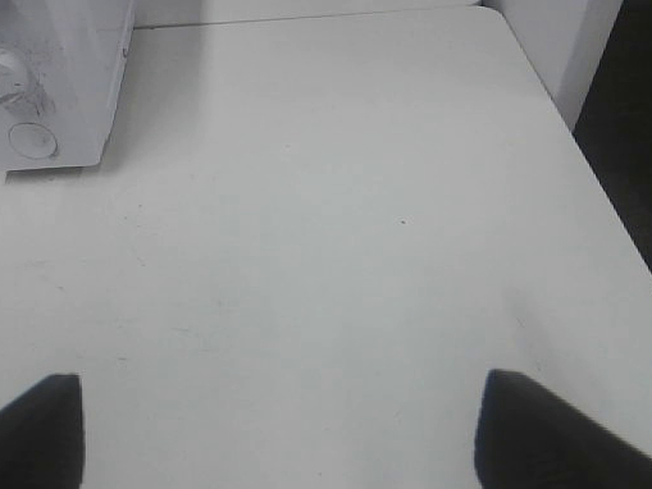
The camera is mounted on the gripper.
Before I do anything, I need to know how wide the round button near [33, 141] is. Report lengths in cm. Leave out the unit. 3.5
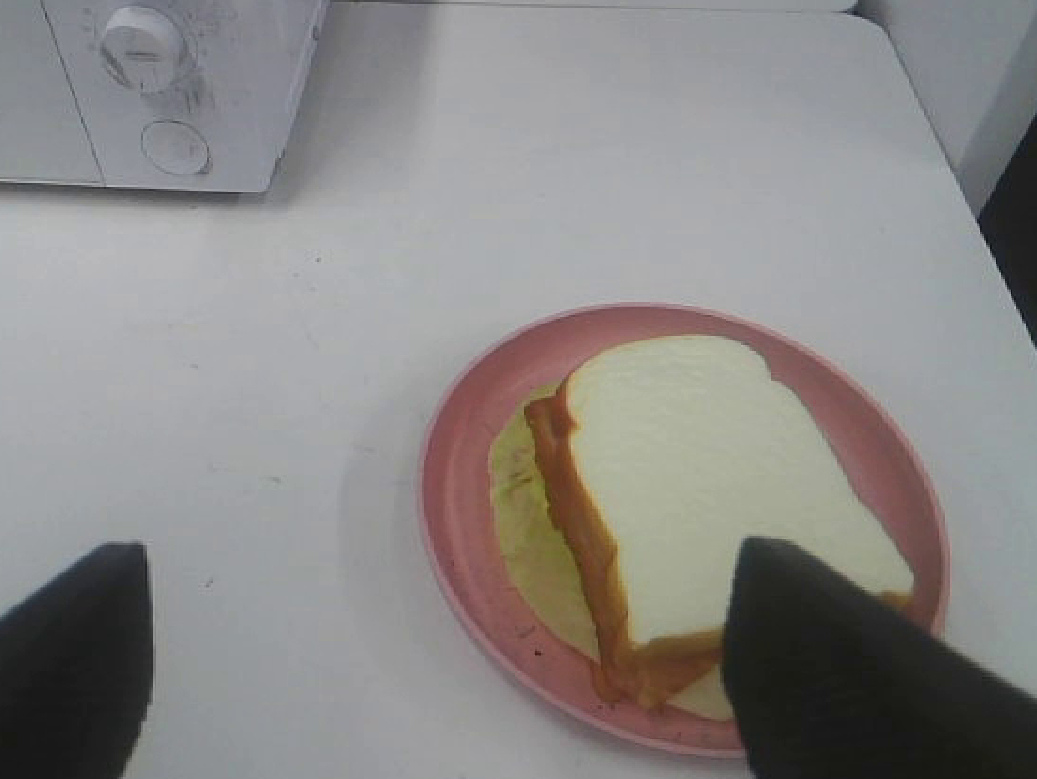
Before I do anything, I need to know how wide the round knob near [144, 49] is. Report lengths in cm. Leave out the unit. 4.0
